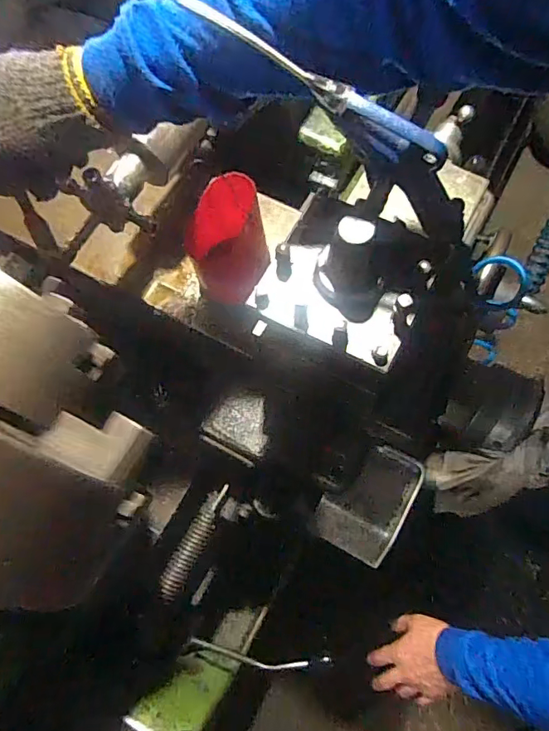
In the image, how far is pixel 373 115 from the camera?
32.9 centimetres

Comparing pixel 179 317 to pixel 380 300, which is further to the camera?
pixel 179 317

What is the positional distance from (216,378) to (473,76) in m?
0.527

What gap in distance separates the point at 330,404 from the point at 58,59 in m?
0.439

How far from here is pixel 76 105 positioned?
0.363 m

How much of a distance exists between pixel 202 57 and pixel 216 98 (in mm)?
32

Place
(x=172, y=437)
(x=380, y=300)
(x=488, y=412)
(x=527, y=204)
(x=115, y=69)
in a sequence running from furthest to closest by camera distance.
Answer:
1. (x=527, y=204)
2. (x=172, y=437)
3. (x=488, y=412)
4. (x=380, y=300)
5. (x=115, y=69)

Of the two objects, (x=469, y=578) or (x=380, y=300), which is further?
(x=469, y=578)

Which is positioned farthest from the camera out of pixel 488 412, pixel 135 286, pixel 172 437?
pixel 172 437

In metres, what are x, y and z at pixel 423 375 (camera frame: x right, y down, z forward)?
(0.190, 0.015, 0.609)

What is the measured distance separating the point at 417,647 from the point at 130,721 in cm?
38.3

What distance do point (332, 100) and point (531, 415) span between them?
420mm

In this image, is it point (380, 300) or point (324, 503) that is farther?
point (324, 503)

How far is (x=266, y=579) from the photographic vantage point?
0.990 meters

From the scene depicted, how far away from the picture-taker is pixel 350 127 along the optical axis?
0.340m

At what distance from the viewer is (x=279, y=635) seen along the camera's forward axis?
3.042 ft

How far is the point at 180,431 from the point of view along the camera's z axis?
78.5 centimetres

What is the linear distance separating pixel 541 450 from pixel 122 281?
555 millimetres

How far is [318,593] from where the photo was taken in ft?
3.225

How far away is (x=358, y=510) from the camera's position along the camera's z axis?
0.592m

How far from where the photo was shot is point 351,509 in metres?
0.593

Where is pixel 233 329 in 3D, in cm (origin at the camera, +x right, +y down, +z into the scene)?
(-5.0, -4.3, 60.6)

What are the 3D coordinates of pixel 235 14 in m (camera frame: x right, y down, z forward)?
(-0.024, -0.228, 0.334)
